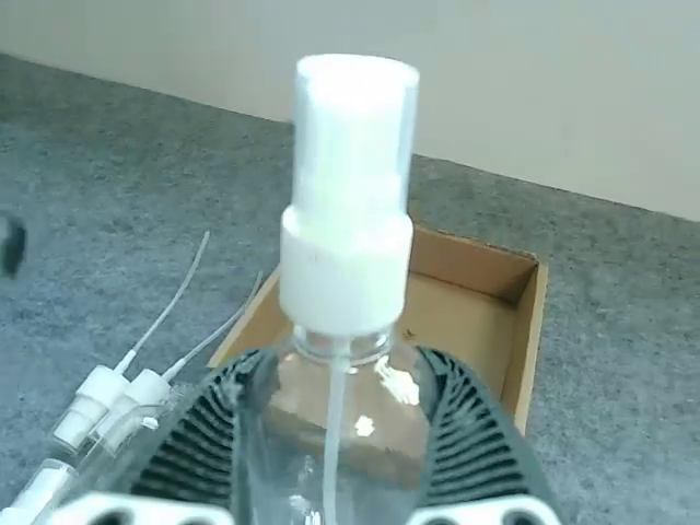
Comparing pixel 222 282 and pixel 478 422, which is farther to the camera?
pixel 222 282

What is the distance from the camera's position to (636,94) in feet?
1.25

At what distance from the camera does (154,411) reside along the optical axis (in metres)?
0.25

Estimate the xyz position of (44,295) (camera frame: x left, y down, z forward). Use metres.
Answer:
(0.206, 0.021, 0.320)

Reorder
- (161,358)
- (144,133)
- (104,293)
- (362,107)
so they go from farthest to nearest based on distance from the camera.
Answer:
1. (144,133)
2. (104,293)
3. (161,358)
4. (362,107)

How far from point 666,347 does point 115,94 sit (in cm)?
54.5

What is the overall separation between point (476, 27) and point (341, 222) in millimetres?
369

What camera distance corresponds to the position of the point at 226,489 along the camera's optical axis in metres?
0.08

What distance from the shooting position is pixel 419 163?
458mm

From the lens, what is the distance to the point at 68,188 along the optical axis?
0.40 m

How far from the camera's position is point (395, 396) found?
3.96 inches

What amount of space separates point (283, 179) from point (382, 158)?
1.182 feet

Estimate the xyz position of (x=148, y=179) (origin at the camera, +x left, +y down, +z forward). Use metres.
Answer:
(0.180, -0.070, 0.415)

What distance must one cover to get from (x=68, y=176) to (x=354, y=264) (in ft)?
1.36

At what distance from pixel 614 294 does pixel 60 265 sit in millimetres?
386

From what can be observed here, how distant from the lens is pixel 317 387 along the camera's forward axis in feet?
0.32

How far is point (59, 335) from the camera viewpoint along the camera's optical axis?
0.981ft

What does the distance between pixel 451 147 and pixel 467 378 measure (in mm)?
382

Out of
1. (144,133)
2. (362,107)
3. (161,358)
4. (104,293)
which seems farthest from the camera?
(144,133)

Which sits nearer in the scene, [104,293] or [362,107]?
[362,107]

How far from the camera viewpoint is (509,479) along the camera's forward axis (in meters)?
0.08

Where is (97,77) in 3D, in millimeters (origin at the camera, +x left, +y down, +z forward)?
(293, -205, 546)

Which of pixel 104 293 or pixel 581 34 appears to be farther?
pixel 581 34
